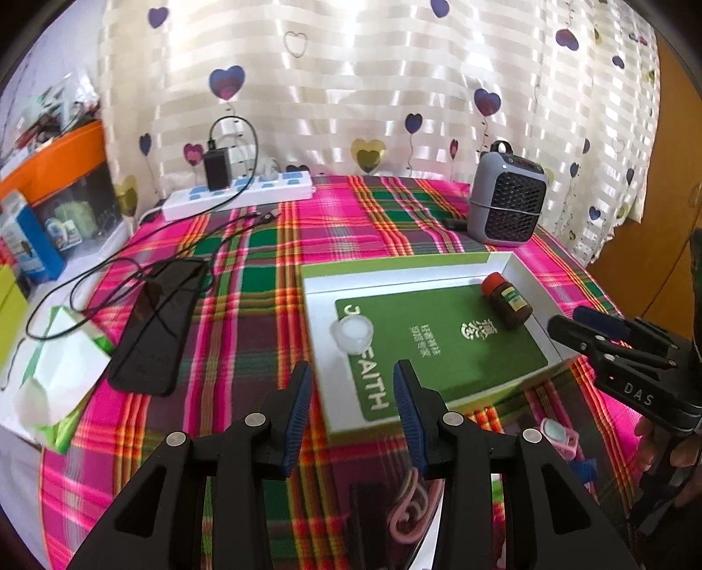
What's the camera depth reading for the spot at (331, 206)? Answer: Around 15.5 in.
What's the depth of the spot at (493, 290) in this frame? Answer: I'd say 9.4 in.
ok so the green-and-white box tray at (408, 272) and the spot at (284, 331), which one is further away from the camera in this shot Answer: It would be the green-and-white box tray at (408, 272).
Tell me how far into the scene the black phone at (156, 326) sits, measured from the camera. Answer: The depth is 7.9 in.
I'd like the distance from the camera to the small white round container at (352, 335). Answer: 7.8 in from the camera.
Can you tell how far the red cap at (494, 283) is from the camera? Answer: Its depth is about 9.5 in.
